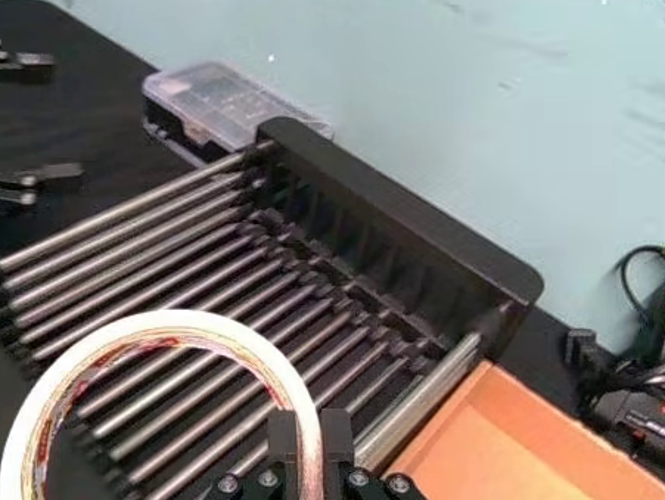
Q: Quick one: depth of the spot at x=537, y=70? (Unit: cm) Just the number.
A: 37.3
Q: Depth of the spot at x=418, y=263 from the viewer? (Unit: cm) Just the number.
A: 36.5
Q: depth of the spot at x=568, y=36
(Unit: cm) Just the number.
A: 35.2
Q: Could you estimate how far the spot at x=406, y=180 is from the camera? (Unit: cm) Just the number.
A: 48.2
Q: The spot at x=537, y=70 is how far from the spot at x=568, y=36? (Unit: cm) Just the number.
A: 2.7
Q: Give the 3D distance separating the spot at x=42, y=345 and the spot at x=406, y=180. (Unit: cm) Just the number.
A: 29.9
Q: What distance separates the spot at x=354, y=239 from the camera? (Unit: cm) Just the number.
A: 39.8
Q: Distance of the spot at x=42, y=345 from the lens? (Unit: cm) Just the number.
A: 33.3
